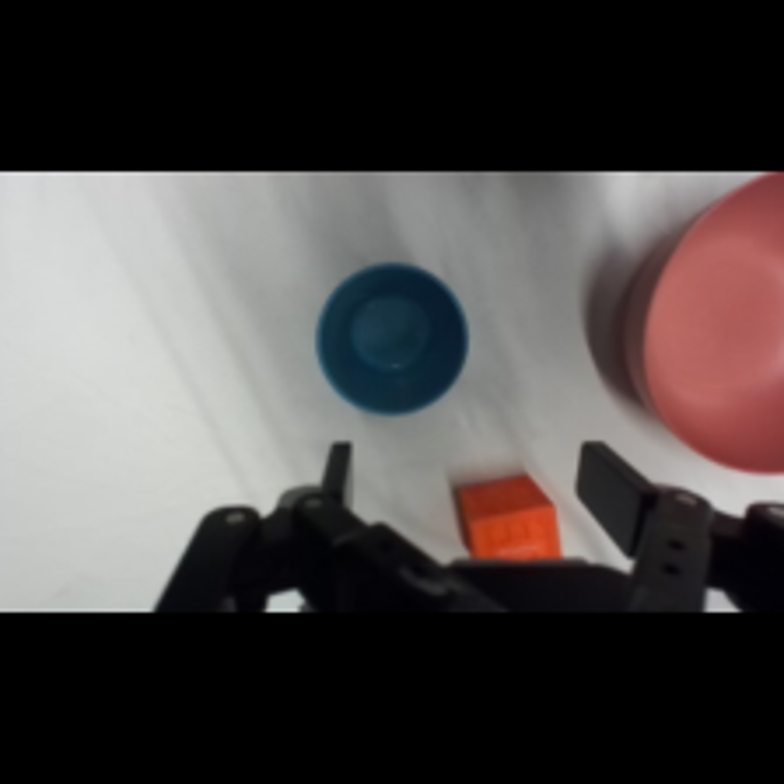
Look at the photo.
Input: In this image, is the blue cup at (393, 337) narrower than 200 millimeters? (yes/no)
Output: Yes
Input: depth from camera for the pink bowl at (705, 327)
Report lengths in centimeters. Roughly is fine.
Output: 29 centimeters or so.
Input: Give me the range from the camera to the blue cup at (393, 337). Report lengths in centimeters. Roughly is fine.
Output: Approximately 29 centimeters.
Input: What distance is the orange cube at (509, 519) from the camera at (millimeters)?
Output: About 272 millimeters from the camera.
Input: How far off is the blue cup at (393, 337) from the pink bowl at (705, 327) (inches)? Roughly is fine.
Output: Approximately 8 inches.
